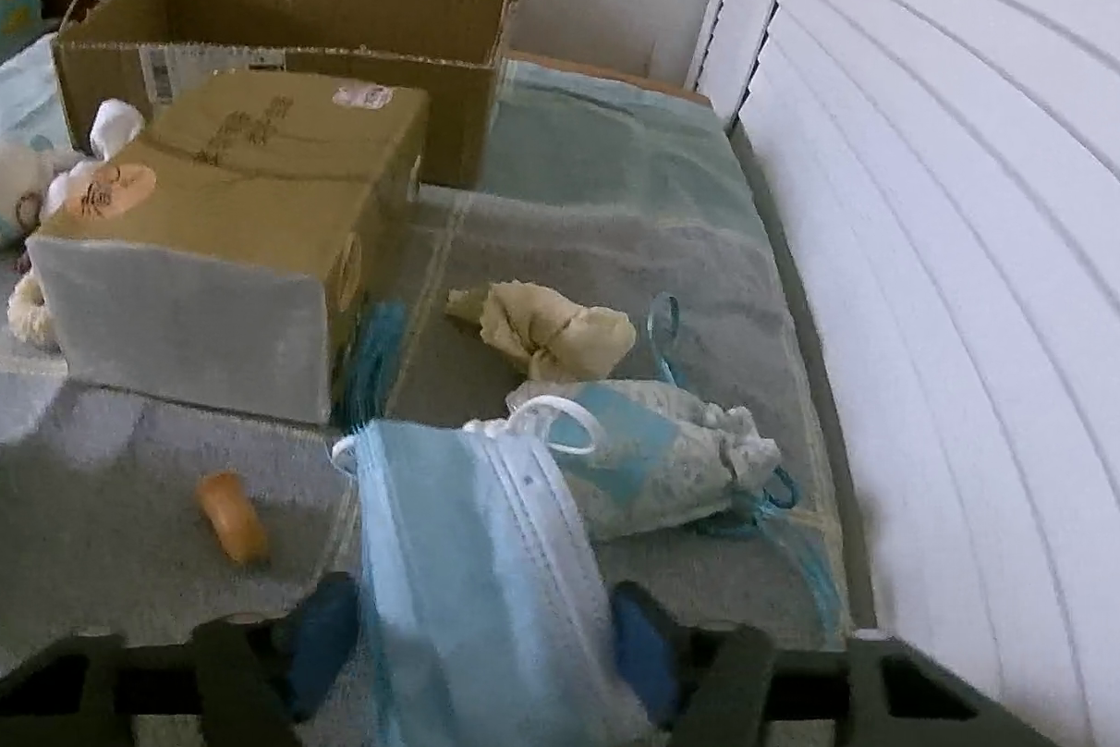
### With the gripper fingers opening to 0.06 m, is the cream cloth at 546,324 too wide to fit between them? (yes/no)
no

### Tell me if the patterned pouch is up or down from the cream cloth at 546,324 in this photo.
down

